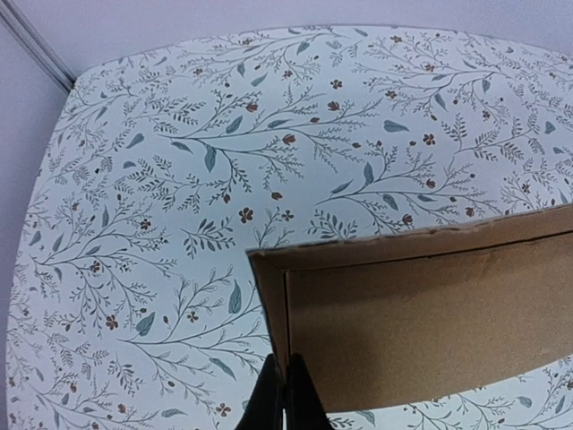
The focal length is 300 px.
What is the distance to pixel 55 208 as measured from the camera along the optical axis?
14.87 inches

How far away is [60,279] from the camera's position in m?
0.34

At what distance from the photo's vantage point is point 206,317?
0.974 ft

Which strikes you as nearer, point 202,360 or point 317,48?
point 202,360

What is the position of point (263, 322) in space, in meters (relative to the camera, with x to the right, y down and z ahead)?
(-0.020, 0.110, 0.287)

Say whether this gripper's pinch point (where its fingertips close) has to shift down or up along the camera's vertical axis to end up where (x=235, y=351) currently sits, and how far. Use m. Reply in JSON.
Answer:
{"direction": "down", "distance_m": 0.089}

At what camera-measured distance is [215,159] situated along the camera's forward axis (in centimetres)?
36.3

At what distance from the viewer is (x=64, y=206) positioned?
1.232 feet

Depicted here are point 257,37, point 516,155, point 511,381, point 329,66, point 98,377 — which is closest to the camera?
point 511,381

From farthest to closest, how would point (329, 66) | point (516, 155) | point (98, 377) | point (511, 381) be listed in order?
point (329, 66)
point (516, 155)
point (98, 377)
point (511, 381)

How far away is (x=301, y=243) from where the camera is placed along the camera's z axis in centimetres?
31.3

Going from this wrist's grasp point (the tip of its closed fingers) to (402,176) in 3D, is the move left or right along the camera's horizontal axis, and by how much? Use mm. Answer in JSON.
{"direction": "right", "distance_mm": 133}

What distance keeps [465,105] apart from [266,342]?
0.38m

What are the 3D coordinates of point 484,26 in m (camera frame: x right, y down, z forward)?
(0.345, -0.315, 0.380)

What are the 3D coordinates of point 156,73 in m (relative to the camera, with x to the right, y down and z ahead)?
(-0.212, -0.228, 0.444)

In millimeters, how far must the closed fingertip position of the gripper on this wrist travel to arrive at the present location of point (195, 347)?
232

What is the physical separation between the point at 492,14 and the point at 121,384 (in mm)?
754

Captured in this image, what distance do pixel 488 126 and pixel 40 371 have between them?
0.69m

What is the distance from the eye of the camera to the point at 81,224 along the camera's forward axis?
14.17 inches

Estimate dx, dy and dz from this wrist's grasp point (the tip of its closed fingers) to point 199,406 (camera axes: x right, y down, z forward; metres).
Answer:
(-0.088, 0.150, 0.171)

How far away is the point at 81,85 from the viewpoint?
47.6cm

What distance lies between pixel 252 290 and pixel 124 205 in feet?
0.67

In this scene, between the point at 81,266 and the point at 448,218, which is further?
the point at 81,266

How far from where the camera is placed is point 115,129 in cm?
41.1

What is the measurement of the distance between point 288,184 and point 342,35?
0.892ft

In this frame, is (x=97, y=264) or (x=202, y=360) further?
(x=97, y=264)

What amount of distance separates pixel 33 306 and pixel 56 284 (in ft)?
0.21
